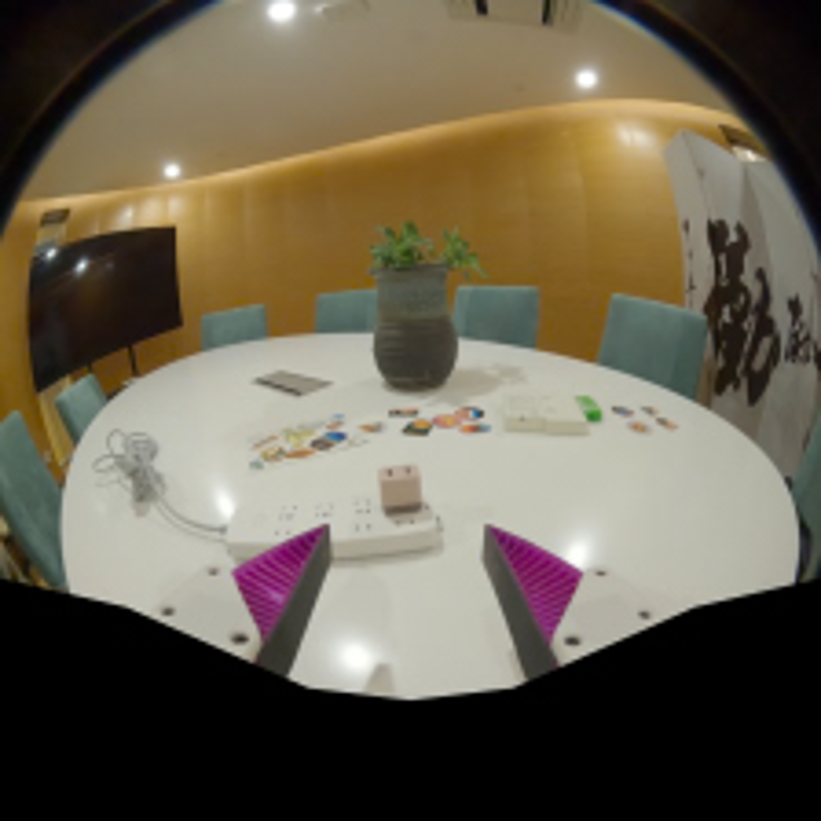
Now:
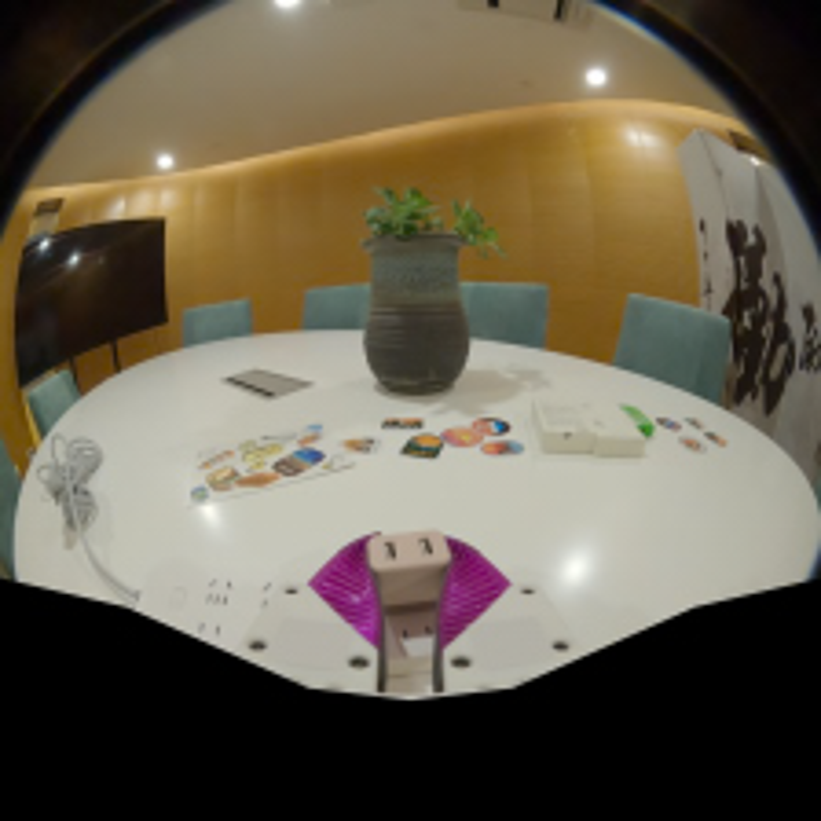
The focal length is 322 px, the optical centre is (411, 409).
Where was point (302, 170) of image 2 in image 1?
[306, 176]
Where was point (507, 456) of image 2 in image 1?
[478, 434]
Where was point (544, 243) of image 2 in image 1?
[540, 243]
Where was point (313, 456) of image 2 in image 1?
[339, 436]
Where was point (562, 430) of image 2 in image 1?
[518, 415]
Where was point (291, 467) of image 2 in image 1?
[324, 444]
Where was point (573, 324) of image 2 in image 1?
[570, 319]
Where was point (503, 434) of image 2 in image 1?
[478, 418]
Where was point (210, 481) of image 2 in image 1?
[264, 457]
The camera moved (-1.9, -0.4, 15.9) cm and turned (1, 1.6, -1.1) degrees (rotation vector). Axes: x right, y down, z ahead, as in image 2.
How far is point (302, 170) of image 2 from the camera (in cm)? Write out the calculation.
Match in image 1: (306, 176)
Lens distortion: too large to triangulate
Depth ≈ 245.5 cm
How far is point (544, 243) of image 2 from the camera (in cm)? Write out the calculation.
Match in image 1: (540, 243)
Lens distortion: too large to triangulate
Depth ≈ 211.9 cm
